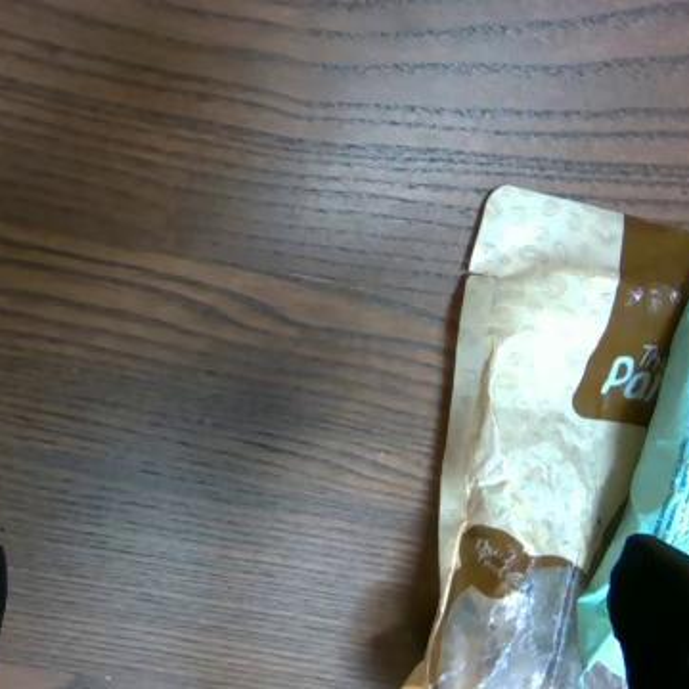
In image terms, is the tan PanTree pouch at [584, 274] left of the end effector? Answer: No
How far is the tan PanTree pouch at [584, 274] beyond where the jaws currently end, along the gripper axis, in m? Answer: 0.107 m
